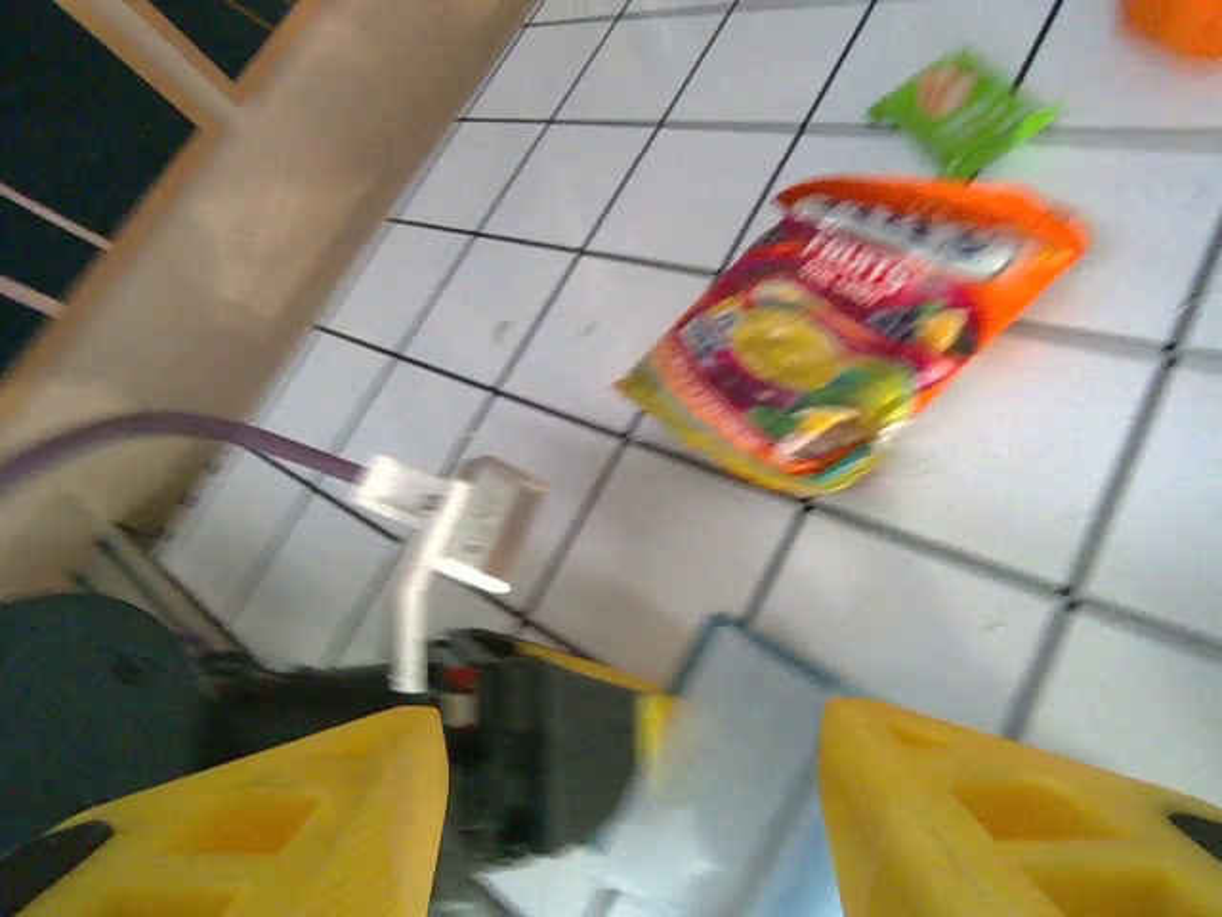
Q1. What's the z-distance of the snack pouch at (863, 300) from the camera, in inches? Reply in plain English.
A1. The z-distance from the camera to the snack pouch at (863, 300) is 11.5 in.

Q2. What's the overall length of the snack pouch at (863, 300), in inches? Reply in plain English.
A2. Along its longest axis, the snack pouch at (863, 300) measures 6.0 in.

